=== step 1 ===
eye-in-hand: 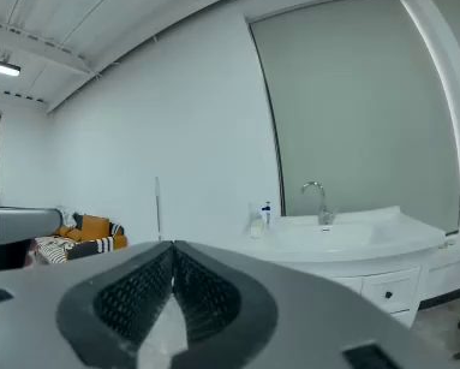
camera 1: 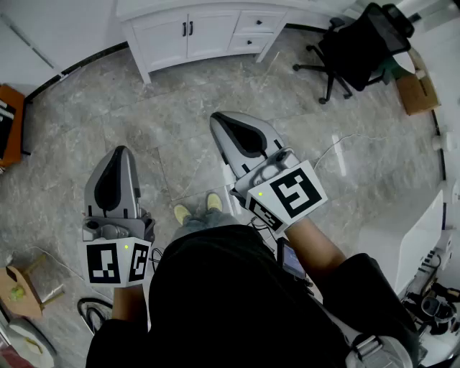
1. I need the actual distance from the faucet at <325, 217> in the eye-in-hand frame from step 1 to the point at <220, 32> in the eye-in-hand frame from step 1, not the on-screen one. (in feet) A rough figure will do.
5 feet
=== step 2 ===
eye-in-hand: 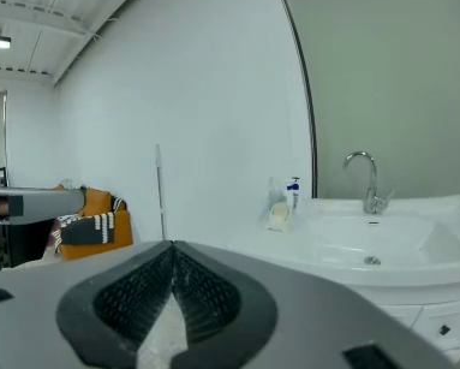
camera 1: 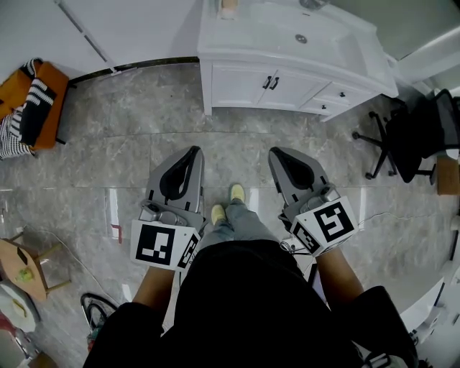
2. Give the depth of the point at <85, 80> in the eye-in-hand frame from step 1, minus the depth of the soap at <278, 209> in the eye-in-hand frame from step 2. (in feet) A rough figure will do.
3 feet
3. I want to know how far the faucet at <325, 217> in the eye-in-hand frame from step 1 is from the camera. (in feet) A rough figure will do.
4 feet
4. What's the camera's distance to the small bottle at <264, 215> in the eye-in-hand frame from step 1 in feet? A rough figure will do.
4 feet
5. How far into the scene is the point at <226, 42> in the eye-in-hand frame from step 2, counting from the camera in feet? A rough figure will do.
3 feet
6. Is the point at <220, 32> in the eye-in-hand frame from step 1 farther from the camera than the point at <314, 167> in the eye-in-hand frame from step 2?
Yes
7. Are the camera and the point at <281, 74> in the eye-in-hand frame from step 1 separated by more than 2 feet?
Yes
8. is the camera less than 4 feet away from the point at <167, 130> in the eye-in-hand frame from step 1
No
